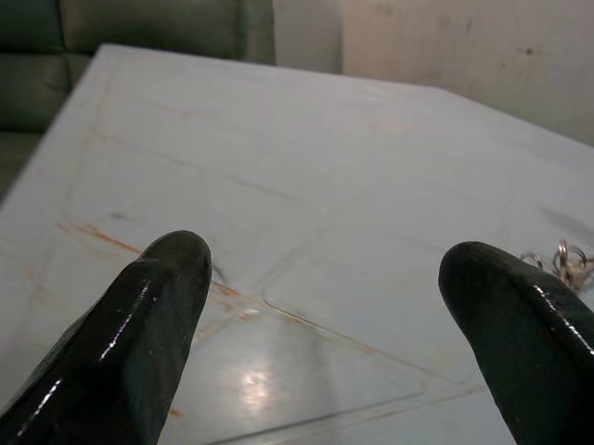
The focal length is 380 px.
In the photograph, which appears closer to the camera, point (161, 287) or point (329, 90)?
point (161, 287)

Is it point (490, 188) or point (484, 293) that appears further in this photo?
point (490, 188)

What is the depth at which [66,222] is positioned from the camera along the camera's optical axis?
22.1 centimetres

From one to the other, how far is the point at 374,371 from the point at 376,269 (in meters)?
0.076

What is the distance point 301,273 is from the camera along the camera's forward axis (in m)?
0.215

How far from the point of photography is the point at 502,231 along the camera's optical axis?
0.984 ft

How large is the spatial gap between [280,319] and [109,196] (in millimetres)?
153

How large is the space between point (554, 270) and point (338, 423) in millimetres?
200

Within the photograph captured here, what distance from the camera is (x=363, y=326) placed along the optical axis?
0.187 meters

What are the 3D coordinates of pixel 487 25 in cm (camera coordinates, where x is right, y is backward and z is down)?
(50.2, -101.0, -53.3)

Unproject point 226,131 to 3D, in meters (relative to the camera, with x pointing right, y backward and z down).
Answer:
(-0.081, -0.406, -0.099)

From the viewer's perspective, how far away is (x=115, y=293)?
68 millimetres

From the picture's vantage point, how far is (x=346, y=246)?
246 mm

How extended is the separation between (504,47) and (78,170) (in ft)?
3.482

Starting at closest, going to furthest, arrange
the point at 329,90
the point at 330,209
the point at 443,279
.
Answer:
the point at 443,279
the point at 330,209
the point at 329,90

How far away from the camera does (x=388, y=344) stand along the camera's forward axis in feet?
0.592

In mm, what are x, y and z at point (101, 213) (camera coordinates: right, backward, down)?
(-125, -234, -6)

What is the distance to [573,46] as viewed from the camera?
840 millimetres

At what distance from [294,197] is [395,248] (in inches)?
3.49

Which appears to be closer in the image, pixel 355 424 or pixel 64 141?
pixel 355 424

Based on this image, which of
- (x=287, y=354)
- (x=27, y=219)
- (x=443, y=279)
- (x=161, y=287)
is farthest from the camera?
(x=27, y=219)

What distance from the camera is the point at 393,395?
0.514 ft

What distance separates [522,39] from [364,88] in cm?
48.6
